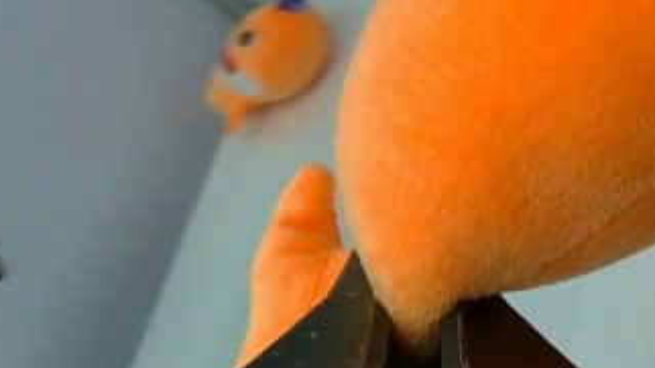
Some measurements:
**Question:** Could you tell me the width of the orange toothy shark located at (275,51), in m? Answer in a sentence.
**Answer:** The span of the orange toothy shark located at (275,51) from edge to edge is 0.096 m.

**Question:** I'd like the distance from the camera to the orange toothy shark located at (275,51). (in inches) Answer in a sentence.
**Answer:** The orange toothy shark located at (275,51) lies at roughly 31.9 in from the camera.

